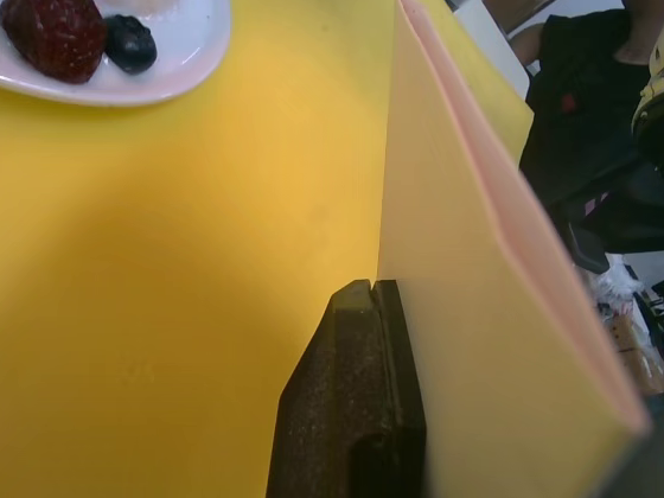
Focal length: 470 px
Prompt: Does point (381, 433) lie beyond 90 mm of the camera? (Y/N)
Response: N

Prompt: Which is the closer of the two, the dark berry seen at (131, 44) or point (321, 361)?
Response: point (321, 361)

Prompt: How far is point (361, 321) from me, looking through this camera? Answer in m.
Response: 0.064 m

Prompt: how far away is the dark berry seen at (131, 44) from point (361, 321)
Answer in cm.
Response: 9.5 cm

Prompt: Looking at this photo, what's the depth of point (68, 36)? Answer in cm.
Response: 10.0 cm

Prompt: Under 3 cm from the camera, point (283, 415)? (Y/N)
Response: N

